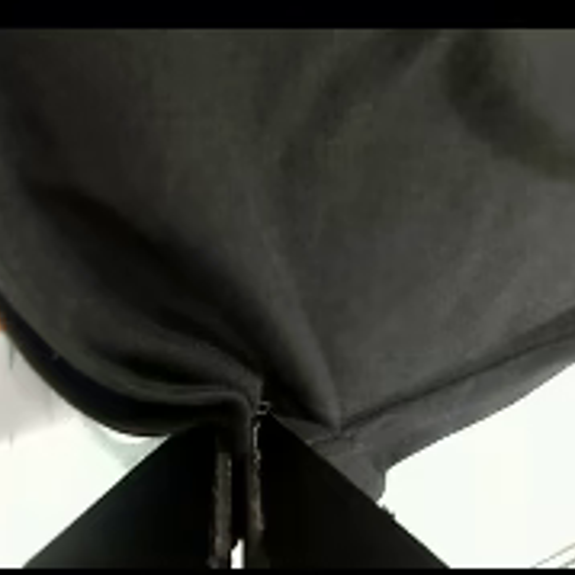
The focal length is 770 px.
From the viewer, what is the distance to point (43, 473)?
145mm

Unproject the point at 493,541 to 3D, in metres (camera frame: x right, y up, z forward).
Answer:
(0.082, -0.101, 0.310)

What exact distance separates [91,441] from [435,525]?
0.521 feet

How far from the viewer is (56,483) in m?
0.148

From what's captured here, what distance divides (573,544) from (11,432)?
1.032ft

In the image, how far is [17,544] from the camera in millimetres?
147

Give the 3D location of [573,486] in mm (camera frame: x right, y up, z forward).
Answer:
(121, -84, 331)

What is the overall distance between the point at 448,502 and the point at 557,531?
112 millimetres

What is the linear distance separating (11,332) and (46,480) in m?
0.037

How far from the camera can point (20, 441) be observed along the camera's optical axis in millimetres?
138

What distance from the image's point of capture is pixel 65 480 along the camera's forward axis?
14.9cm

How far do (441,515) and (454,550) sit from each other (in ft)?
0.107

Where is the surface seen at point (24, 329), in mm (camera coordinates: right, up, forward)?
(-44, -7, 126)

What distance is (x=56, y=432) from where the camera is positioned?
0.142m

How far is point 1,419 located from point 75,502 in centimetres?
3.1

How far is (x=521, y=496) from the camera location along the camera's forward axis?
0.992 ft

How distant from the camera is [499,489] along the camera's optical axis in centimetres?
28.5

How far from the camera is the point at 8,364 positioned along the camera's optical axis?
0.419ft
